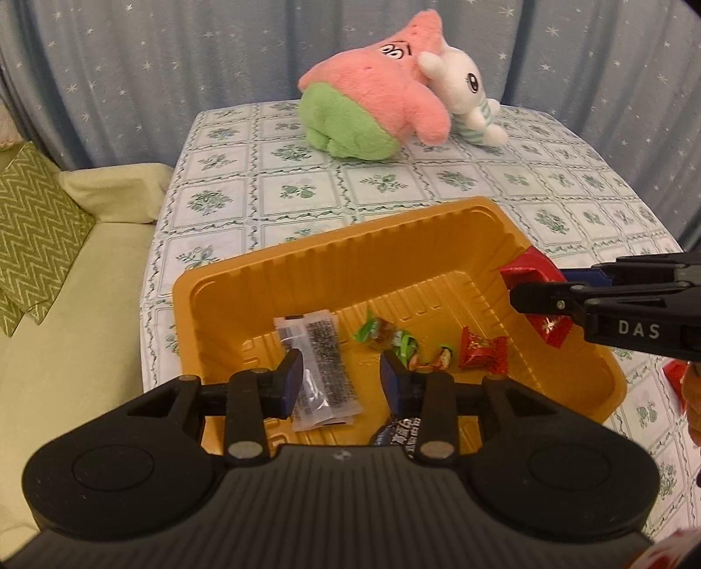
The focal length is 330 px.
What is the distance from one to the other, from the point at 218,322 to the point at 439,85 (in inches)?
15.19

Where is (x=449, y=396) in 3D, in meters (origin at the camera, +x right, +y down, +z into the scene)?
(0.029, 0.033, 0.082)

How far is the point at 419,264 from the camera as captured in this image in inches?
10.82

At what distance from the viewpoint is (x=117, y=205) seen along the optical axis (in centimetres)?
75.0

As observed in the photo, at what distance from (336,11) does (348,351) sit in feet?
2.24

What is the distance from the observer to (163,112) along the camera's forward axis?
27.40 inches

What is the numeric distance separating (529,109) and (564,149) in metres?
0.19

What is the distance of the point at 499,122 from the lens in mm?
524

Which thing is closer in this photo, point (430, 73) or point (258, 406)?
point (258, 406)

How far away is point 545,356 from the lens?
0.23 m

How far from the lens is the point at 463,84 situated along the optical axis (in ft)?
1.16

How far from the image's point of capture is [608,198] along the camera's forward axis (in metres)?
0.41

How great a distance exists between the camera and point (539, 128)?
0.54m

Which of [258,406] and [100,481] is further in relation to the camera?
[258,406]

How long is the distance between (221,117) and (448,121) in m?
0.38

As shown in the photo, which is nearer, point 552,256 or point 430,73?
point 552,256

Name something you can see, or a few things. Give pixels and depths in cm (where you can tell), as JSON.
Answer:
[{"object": "small red candy", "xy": [482, 350], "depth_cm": 23.0}, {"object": "orange plastic tray", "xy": [281, 272], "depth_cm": 22.6}, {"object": "dark wrapper", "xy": [394, 433], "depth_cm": 19.8}, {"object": "zigzag cushion", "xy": [35, 228]}, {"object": "clear grey snack packet", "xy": [322, 363]}, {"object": "pale green sofa", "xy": [66, 307], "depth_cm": 61.2}]

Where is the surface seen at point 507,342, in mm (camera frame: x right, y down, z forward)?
(143, 57, 254)
